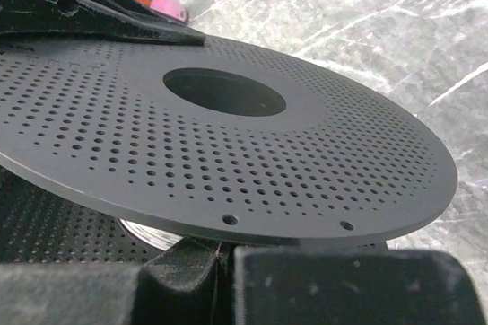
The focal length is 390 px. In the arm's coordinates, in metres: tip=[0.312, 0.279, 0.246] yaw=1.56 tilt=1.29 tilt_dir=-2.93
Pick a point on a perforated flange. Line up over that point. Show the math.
Perforated flange: pixel (216, 141)
Where the gripper would land: (244, 197)
Offset right in the picture ≈ 0.017 m (measured parallel to the ground, though from here the point appears left of the landing spot)
Offset up in the picture ≈ 0.009 m
Picture right, in the arm's axes = (cos(yaw), sin(yaw)) = (cos(1.56), sin(1.56)) = (0.011, 1.000)
Picture up, in the arm's axes = (-sin(yaw), cos(yaw)) = (-1.000, 0.011)
Move = offset right × picture right + offset up × picture up = 0.017 × (0.011, 1.000) + 0.009 × (-1.000, 0.011) = (-0.009, 0.017) m
Target = tip + move = (0.312, 0.279) + (-0.009, 0.017) = (0.303, 0.296) m
Length of the move = √((-0.009)² + 0.017²) = 0.019 m
Lined up already (within 0.02 m)? 0.019 < 0.02, so yes
